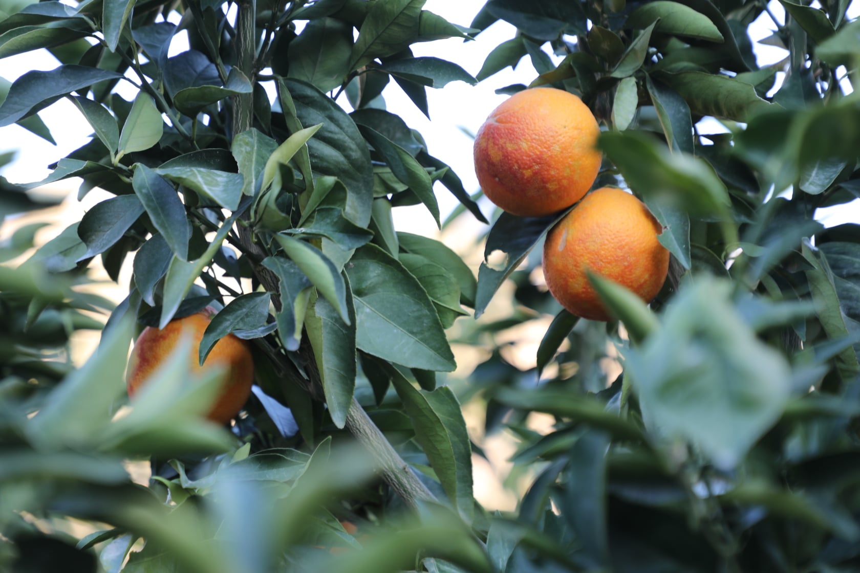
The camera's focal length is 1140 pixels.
**Measure longest side of the dark green leaf at (336,148). (Unit: m) Digits only.**
0.092

**Tell me the width of the ripe orange on branch at (604,251) in the real world. (Unit: m) Digits only.**
0.073

**the green leaf at (709,375) how wide
(Unit: m) Digits only.**
0.059

